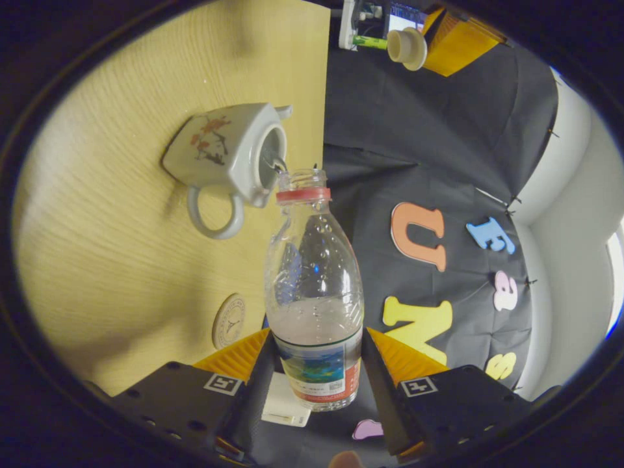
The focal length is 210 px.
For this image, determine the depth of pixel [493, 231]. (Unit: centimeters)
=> Roughly 94.6 centimeters from the viewpoint.
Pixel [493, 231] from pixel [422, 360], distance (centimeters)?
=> Around 138.9 centimeters, point to point.
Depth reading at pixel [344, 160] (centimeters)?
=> The depth is 106.4 centimeters.
